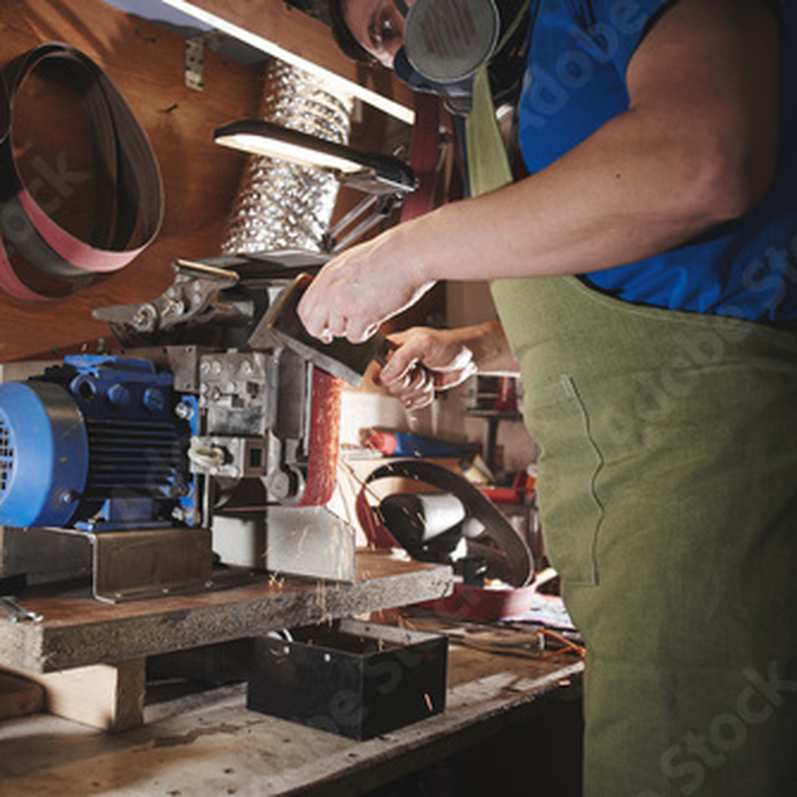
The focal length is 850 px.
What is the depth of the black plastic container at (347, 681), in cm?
123.3
